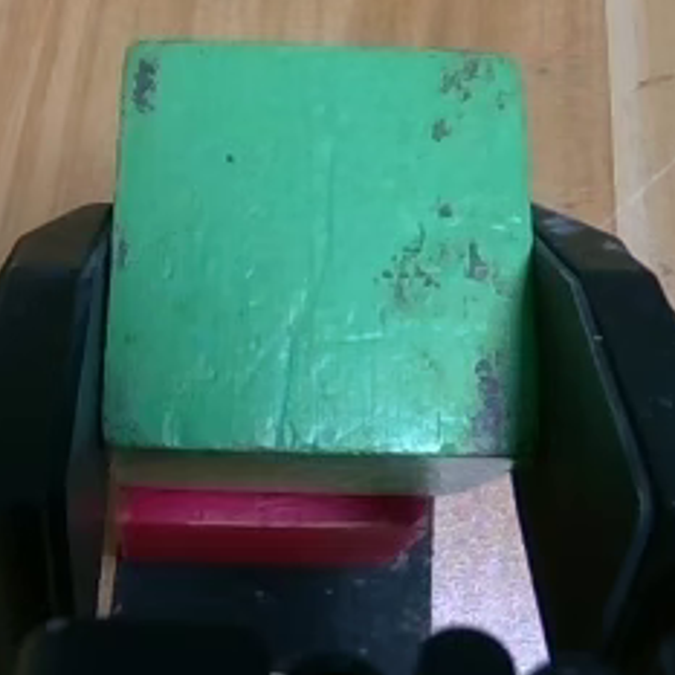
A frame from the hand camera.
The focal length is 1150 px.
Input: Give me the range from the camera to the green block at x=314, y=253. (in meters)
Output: approx. 0.107 m
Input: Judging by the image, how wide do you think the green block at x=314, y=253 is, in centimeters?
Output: approx. 3.9 cm
